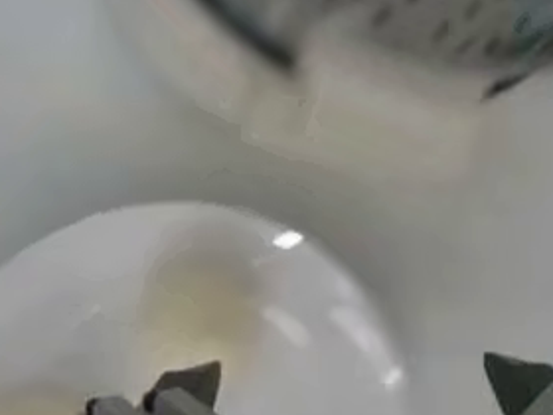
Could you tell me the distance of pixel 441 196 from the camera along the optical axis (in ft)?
1.630

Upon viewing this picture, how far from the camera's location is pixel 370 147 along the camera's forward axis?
267mm

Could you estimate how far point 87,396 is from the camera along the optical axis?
15.78 inches

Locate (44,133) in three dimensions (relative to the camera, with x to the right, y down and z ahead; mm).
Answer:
(-141, -45, 411)

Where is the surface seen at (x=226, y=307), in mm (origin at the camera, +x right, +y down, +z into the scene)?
(-32, 65, 429)

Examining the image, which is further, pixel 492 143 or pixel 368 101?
pixel 492 143

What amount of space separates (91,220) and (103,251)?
20mm

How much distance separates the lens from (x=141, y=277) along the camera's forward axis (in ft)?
1.352

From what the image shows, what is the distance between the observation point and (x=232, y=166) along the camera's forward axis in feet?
1.460

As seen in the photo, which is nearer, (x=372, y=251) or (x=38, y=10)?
(x=38, y=10)

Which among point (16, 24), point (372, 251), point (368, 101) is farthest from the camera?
point (372, 251)

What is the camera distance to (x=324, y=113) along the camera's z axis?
25.8cm

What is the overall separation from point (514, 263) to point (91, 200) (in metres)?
0.327

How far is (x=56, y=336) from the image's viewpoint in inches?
15.56

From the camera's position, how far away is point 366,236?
474 millimetres

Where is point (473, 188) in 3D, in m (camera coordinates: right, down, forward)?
(0.156, -0.015, 0.507)

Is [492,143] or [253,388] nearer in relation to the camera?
[253,388]

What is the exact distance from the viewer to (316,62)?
0.255 metres

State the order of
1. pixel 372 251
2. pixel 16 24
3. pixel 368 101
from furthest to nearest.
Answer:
pixel 372 251, pixel 16 24, pixel 368 101

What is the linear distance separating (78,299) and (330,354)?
6.71 inches

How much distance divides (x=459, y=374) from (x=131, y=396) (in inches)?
9.65

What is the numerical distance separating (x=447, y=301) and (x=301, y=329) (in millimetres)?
125

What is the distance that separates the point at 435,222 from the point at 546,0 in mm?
197
